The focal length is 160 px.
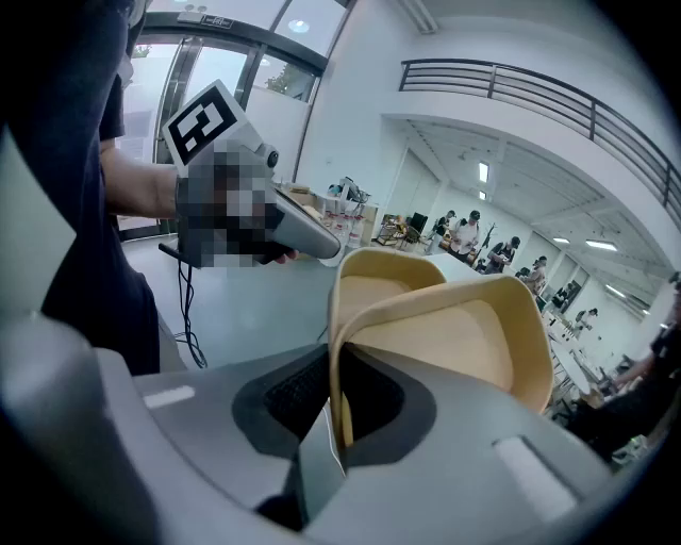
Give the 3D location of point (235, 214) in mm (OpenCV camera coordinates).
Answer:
(-82, -42, 109)

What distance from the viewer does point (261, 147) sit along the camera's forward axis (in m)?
0.124

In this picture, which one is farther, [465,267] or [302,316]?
[302,316]

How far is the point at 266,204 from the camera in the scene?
116mm

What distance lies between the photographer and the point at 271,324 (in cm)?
108.0

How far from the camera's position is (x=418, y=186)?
14.902 feet

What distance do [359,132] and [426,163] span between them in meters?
2.914

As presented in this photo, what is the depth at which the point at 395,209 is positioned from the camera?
171.02 inches

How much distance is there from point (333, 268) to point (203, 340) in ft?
4.811

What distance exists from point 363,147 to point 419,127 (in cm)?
154.6

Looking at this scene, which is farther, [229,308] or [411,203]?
[411,203]

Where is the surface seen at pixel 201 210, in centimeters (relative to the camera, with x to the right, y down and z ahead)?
(-10.6, -4.4, 9.5)

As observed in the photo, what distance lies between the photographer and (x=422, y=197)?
507.0 centimetres

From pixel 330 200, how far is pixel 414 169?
337.6 cm

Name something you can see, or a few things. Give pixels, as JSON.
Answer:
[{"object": "container wall", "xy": [447, 342]}]

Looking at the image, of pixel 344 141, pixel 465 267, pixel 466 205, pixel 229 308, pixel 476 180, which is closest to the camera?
pixel 465 267

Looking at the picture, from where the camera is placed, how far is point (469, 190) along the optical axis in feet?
14.931

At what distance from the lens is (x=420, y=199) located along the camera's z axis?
503.1cm
